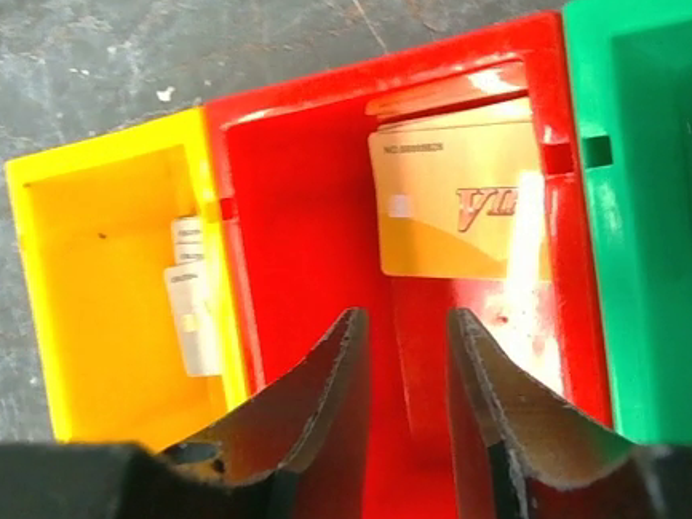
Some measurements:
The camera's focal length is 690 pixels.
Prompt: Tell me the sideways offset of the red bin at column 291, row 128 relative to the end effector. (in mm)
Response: 39 left

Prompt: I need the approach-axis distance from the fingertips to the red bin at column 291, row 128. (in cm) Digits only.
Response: 8.9

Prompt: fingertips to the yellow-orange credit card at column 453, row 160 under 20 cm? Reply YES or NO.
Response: YES

